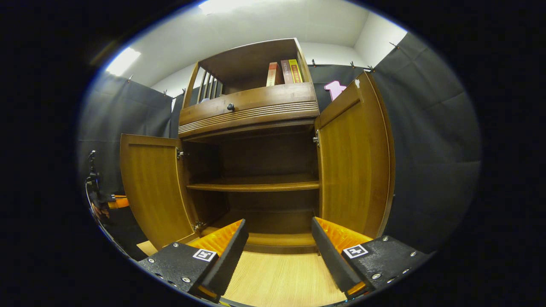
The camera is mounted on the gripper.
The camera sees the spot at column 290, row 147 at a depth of 70.0 cm.
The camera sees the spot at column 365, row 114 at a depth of 12.9 cm.
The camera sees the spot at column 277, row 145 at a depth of 71.1 cm.
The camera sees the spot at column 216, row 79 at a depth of 64.8 cm.
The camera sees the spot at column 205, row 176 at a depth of 61.9 cm.
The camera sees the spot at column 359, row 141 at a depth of 15.6 cm.
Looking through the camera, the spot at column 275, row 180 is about 54.1 cm away.
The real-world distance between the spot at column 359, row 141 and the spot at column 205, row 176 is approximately 66.6 cm.
